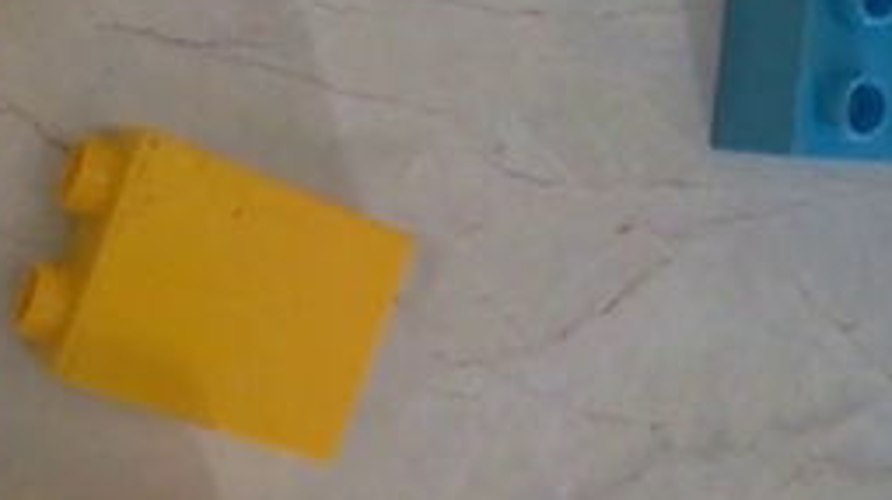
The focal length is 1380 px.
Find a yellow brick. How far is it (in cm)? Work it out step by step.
Pixel: (225, 295)
Edge pixels: (76, 242), (373, 356)
Size in pixels = sqrt((373 - 76)**2 + (356 - 242)**2) = 318 px
Real size ~ 4.0 cm
Distance from the camera = focal length * real size / size in pixels = 1380 * 4.0 / 318 = 17.4 cm
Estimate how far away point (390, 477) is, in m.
0.200
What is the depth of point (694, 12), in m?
0.205
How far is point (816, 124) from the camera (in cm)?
19.5
